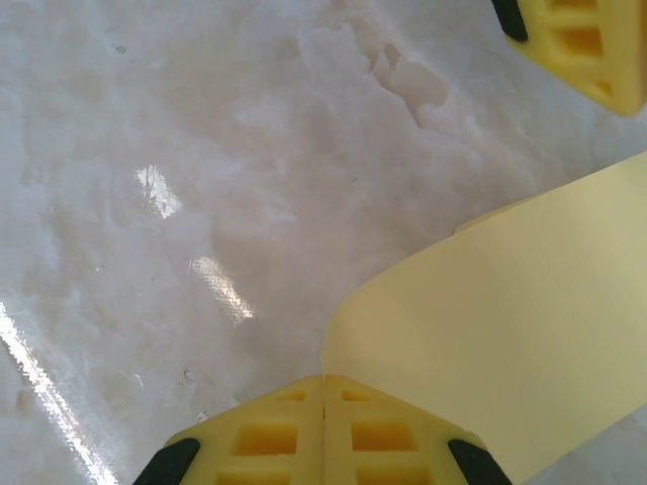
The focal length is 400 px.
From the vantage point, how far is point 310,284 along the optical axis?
6.20 inches

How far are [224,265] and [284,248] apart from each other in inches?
0.95

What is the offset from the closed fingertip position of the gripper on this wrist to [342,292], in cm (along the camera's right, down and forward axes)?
(0.7, -1.7, 6.6)

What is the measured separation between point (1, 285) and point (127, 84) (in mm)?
91

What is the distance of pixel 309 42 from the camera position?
0.18 m

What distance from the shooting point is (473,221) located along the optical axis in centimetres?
17.5

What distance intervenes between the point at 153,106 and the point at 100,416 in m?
0.12

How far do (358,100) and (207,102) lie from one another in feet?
0.22

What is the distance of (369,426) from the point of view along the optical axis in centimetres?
7.0

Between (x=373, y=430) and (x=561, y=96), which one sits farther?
(x=561, y=96)

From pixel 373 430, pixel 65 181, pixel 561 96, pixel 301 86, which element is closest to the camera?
pixel 373 430

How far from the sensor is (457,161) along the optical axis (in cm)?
18.4

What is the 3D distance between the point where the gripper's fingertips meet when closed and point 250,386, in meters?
0.06

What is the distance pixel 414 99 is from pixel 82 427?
0.19m

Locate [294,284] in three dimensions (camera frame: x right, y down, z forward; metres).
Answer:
(-0.011, 0.015, 0.156)

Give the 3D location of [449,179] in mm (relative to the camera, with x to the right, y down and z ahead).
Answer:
(57, -31, 181)

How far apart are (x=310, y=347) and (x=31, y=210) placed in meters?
0.12

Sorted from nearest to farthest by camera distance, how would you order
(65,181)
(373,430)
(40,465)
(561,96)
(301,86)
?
1. (373,430)
2. (40,465)
3. (65,181)
4. (301,86)
5. (561,96)

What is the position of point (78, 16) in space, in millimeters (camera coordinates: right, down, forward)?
(-104, -98, 167)

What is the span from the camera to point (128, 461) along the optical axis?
132 millimetres

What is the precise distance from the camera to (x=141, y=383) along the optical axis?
13.8cm

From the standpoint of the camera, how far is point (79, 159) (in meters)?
0.15

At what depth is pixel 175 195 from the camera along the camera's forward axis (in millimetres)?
156

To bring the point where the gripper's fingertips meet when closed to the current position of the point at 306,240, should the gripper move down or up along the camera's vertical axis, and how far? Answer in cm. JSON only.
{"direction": "up", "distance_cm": 3.8}

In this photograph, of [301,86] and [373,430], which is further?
[301,86]

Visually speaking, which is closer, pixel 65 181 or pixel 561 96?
pixel 65 181

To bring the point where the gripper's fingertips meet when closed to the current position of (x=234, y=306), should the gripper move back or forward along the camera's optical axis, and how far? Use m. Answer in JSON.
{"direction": "forward", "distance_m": 0.057}
